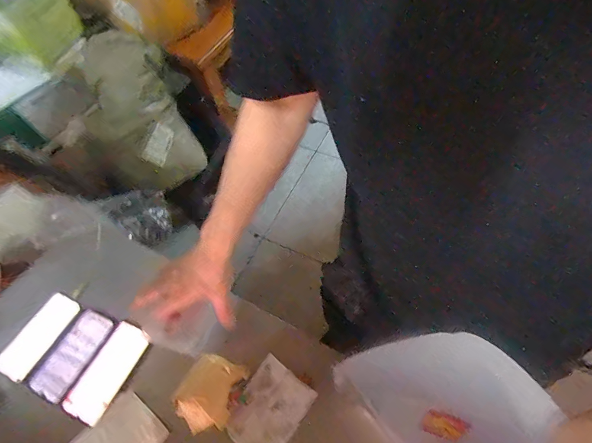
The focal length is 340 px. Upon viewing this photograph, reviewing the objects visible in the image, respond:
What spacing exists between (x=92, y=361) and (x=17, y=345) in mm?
151

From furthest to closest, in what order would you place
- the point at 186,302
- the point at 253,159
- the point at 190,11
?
the point at 190,11, the point at 186,302, the point at 253,159

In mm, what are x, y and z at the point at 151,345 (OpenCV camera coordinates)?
(-261, 226, 652)

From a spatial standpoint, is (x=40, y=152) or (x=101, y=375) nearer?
(x=101, y=375)

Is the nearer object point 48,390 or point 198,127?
point 48,390

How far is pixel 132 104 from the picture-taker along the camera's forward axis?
1.038 metres

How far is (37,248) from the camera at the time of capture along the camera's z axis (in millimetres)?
795

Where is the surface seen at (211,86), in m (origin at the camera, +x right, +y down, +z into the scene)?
(-0.310, -0.503, 1.270)

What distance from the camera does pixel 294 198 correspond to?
538 millimetres

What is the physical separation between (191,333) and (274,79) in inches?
18.11

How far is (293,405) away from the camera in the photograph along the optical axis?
0.575 meters

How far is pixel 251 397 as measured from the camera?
57.7cm

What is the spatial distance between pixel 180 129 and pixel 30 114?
398 mm

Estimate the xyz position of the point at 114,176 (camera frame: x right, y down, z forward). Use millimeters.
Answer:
(-532, -135, 1047)

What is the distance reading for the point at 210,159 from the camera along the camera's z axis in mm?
1332

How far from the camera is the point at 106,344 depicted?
2.166ft

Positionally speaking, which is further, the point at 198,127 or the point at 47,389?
the point at 198,127

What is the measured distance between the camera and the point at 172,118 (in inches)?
46.25

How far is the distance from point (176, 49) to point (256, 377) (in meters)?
1.062

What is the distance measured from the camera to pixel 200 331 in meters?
0.626

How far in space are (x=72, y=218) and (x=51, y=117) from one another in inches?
15.85

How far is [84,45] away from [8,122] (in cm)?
29.9

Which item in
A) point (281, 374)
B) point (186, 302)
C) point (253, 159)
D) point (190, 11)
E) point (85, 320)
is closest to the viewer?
point (253, 159)
